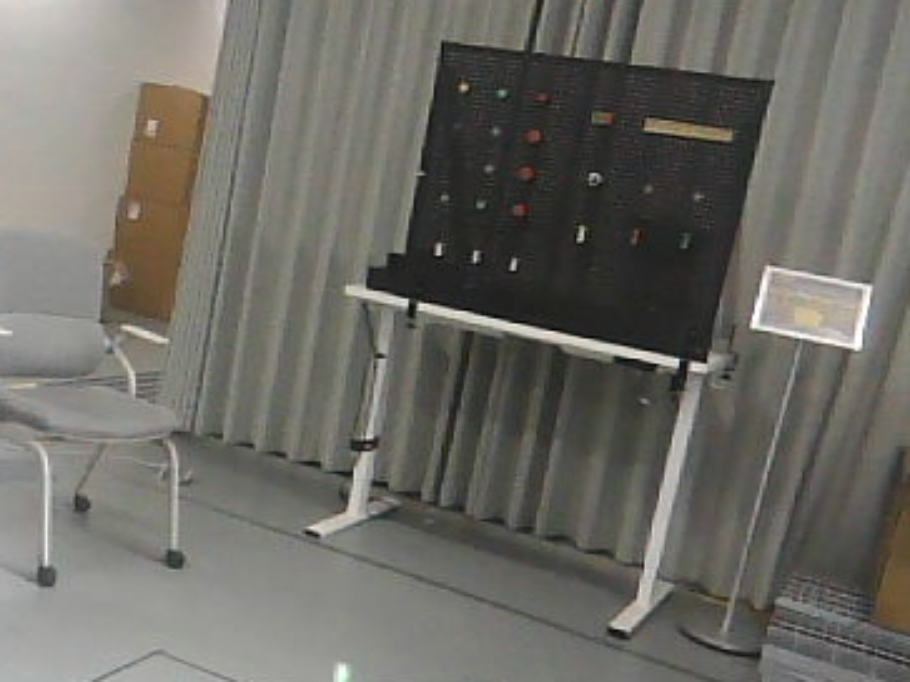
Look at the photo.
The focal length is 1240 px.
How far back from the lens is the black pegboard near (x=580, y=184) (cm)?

351.9 cm

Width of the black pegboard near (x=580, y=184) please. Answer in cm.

92.3 cm

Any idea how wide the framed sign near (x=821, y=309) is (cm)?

19.4 cm

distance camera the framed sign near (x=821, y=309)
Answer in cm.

348.4 cm

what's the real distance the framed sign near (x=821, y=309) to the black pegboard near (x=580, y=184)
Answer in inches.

29.8 in

